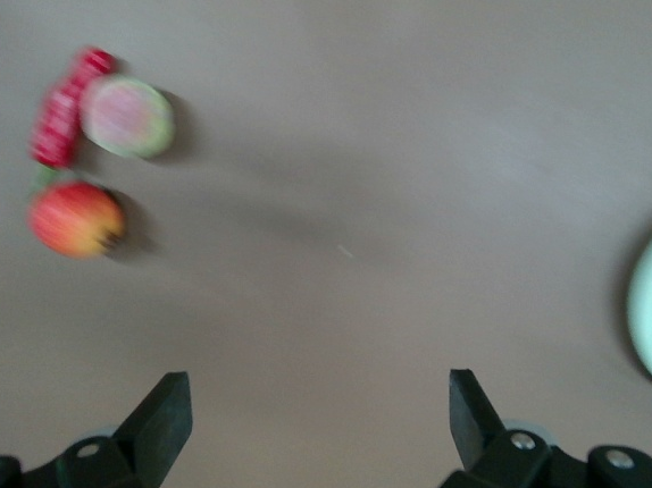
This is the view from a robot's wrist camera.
Side to side, the width of the apple is about eight centimetres.
Looking through the camera, the apple is about forty-three centimetres away.
